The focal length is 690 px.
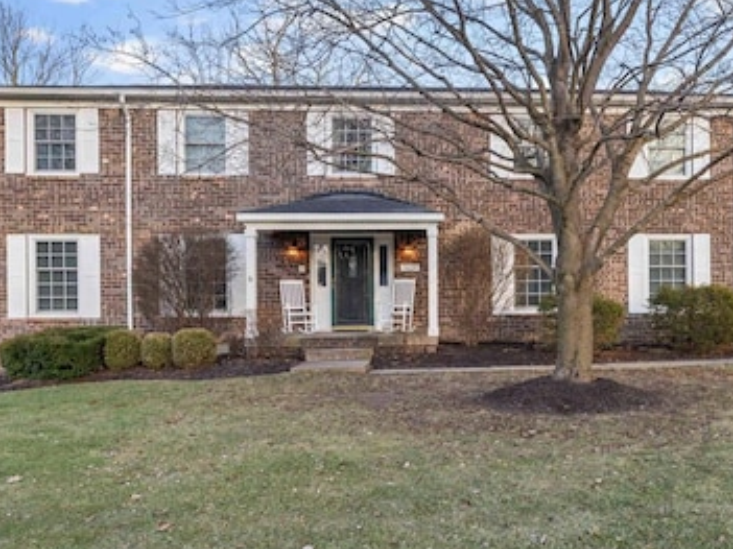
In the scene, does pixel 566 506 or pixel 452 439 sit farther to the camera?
pixel 452 439

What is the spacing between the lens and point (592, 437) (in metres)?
5.68

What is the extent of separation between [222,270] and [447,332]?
4469mm

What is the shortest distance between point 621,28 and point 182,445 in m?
5.88

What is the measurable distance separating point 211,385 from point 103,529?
571 centimetres

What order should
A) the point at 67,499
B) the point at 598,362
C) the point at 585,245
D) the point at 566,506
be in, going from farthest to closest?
the point at 598,362 > the point at 585,245 > the point at 67,499 > the point at 566,506

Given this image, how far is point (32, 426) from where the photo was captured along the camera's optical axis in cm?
775

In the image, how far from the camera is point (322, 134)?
1359 cm

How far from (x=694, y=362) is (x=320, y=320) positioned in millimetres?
7190

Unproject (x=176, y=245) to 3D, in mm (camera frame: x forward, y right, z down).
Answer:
(13709, -3466, -514)

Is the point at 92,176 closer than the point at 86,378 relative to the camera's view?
No

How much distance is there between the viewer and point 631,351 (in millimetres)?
12301

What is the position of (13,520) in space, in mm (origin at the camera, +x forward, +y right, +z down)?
(4634, -2174, 1557)

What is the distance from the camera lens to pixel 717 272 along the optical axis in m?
13.3

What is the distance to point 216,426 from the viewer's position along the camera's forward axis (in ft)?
23.4

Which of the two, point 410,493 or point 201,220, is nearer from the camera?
point 410,493

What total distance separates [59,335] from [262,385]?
14.5 feet

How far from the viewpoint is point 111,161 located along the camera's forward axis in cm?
1444

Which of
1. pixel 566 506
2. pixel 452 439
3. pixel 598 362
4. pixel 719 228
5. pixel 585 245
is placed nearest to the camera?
pixel 566 506

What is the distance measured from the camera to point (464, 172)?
13973 mm

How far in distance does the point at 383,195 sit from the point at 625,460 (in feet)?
32.4

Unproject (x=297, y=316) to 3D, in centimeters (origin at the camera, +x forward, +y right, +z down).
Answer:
(1388, -129, 84)

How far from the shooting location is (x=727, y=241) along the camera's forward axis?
13.3 metres
